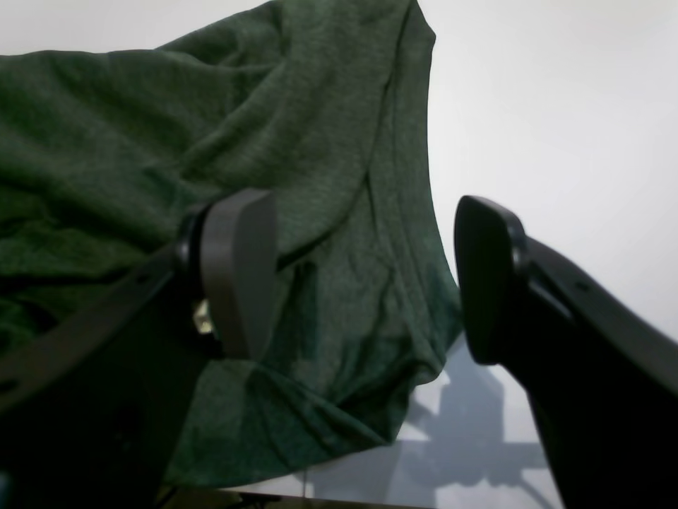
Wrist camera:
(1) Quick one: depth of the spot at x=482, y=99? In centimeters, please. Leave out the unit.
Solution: 19.3
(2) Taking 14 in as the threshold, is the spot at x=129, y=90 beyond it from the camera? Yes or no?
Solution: No
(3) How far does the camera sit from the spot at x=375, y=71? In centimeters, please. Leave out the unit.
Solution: 19.3
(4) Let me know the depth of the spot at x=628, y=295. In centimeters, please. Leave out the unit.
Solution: 18.8
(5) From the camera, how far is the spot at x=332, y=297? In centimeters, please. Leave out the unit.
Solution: 19.9
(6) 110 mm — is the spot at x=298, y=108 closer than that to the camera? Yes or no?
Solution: No
